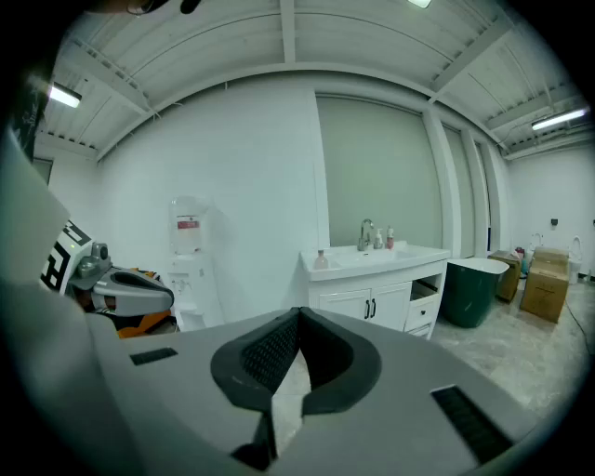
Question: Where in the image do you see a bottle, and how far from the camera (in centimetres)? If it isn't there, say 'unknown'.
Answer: (320, 259), 73.2 centimetres

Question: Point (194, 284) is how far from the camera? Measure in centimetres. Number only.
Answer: 91.4

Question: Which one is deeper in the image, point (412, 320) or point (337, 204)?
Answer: point (337, 204)

